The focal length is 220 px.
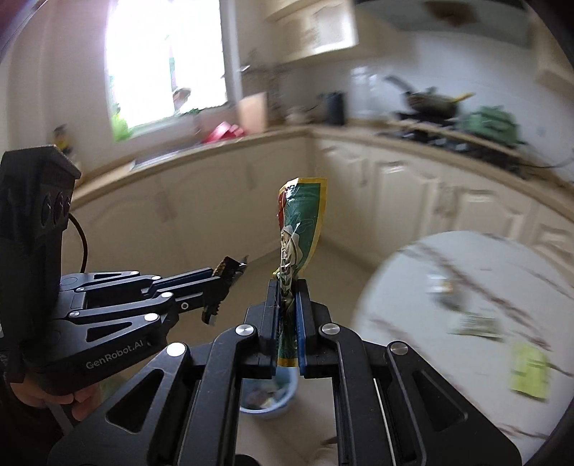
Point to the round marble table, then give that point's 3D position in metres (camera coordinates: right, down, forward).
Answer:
[413,287], at (0.172, 0.075, 0.255)

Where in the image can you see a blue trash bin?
(269,394)

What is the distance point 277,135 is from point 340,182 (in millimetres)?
415

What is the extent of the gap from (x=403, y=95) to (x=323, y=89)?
0.968 metres

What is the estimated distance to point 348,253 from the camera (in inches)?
52.02

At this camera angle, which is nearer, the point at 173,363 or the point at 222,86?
the point at 173,363

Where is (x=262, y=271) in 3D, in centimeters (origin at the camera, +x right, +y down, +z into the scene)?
(-13.2, 24.2, 133.0)

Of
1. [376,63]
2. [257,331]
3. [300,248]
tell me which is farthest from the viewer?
[376,63]

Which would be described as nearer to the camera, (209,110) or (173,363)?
(173,363)

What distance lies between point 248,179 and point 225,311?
0.685 m

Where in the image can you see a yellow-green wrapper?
(531,369)

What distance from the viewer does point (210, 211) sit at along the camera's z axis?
3.279ft

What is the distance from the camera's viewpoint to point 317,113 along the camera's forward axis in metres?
1.585

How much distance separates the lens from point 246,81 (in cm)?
132.4

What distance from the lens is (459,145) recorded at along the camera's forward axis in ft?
2.082

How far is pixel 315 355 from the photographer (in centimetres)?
6.8

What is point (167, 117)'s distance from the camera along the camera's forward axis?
1222 mm

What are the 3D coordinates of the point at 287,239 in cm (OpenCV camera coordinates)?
(0.2, 0.4, 11.9)

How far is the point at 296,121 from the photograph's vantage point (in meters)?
1.425

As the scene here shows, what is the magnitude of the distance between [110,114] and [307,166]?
4.241 feet
